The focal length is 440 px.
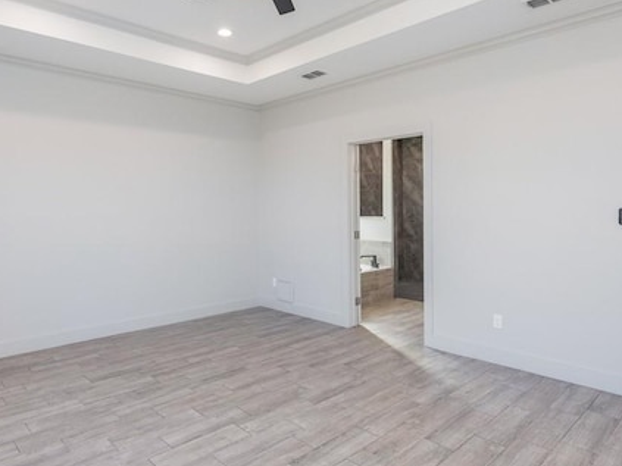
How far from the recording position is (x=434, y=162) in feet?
14.1

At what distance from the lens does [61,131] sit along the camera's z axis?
4399mm

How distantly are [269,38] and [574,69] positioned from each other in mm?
2670

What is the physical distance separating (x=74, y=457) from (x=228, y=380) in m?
1.32

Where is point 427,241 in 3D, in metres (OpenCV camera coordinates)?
(1.13, 0.08, 4.38)

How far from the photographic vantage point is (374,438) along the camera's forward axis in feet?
8.98

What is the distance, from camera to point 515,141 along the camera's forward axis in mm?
3782

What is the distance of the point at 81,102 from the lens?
452 cm

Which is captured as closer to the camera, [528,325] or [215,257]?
[528,325]

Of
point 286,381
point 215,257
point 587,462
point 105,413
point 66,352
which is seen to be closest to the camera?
point 587,462

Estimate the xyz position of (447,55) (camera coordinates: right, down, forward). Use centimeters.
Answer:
(127, -166, 410)

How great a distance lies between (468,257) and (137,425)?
9.93 feet

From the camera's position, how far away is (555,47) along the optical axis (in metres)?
3.52

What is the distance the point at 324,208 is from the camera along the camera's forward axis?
538cm

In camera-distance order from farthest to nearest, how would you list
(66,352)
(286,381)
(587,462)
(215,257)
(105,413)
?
(215,257) → (66,352) → (286,381) → (105,413) → (587,462)

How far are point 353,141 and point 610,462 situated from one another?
3556 millimetres

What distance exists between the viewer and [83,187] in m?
4.58

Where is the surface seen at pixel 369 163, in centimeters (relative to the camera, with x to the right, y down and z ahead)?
(95, -115, 726)

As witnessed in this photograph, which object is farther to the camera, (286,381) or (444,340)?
(444,340)

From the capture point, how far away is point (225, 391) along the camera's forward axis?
3.41 meters

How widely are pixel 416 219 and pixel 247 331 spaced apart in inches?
132

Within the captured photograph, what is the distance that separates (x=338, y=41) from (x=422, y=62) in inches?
35.1

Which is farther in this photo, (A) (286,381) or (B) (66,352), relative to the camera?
(B) (66,352)
